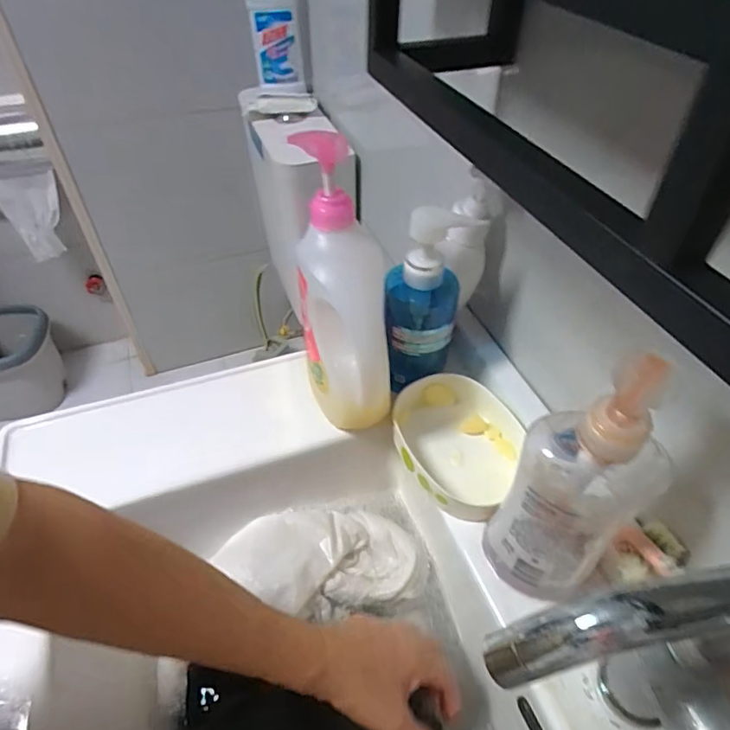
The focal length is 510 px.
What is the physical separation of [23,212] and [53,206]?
0.086 m

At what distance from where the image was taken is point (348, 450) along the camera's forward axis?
502mm

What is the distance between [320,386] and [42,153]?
126.4 centimetres

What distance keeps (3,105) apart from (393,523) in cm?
139.8

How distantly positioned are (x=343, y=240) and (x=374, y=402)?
0.480 ft

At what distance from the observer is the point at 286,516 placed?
500mm

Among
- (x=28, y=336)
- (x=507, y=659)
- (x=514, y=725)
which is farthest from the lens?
(x=28, y=336)

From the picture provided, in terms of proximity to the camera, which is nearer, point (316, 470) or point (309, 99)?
point (316, 470)

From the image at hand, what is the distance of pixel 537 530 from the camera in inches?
13.50

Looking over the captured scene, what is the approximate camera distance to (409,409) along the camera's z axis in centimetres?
50.4

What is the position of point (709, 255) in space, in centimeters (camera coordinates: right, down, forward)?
(12.4, -3.9, 18.3)

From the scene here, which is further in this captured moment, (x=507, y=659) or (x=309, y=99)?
(x=309, y=99)

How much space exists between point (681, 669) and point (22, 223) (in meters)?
1.751

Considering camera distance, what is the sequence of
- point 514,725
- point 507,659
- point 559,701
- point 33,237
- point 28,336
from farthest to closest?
point 28,336 → point 33,237 → point 514,725 → point 559,701 → point 507,659

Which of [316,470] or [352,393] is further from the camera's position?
[316,470]

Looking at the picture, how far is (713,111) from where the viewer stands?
154mm

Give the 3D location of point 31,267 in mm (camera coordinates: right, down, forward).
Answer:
(-1018, -297, 1556)

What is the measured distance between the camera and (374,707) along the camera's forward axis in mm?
346

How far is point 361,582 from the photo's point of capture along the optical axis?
477mm

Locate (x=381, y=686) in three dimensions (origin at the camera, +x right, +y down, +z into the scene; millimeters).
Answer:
(12, 222, 352)

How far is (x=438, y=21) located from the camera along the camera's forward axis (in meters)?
0.452

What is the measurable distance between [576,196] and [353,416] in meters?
0.295

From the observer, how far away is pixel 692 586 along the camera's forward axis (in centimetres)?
20.6
